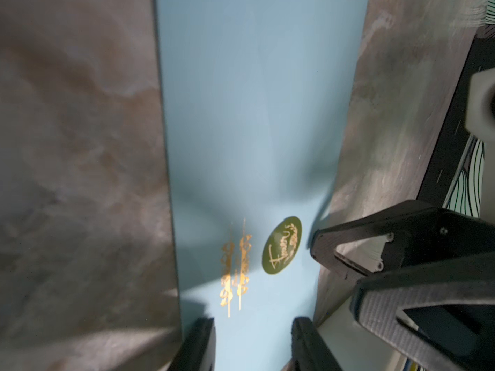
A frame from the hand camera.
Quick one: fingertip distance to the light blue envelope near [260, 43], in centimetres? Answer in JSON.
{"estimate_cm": 9.7}
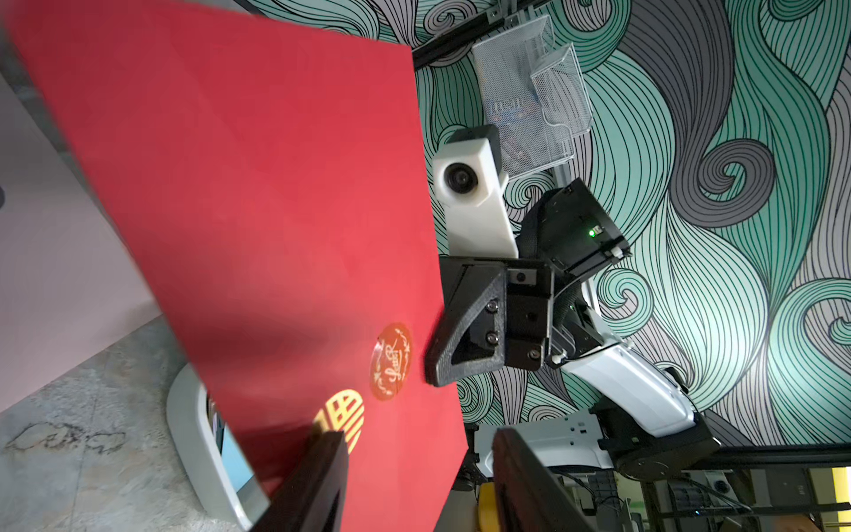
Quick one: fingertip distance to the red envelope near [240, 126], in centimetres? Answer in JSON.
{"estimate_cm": 9.4}
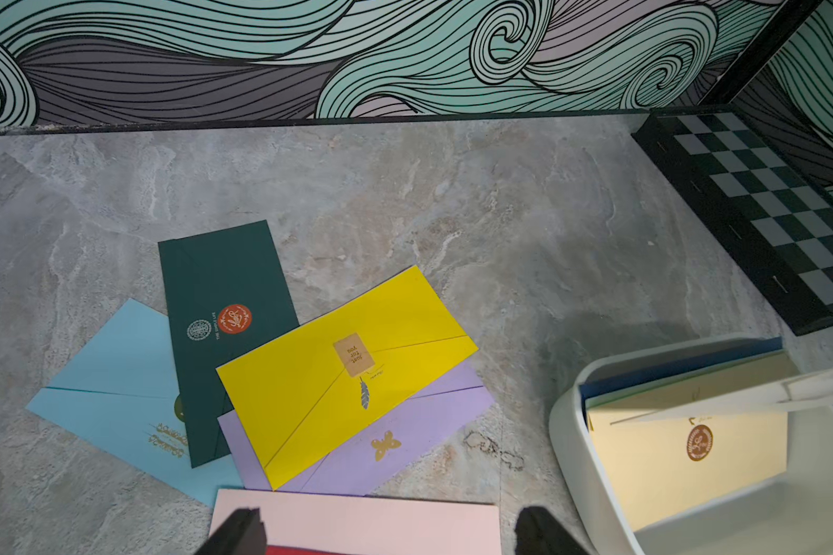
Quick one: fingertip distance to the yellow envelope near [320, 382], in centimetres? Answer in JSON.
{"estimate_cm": 23.3}
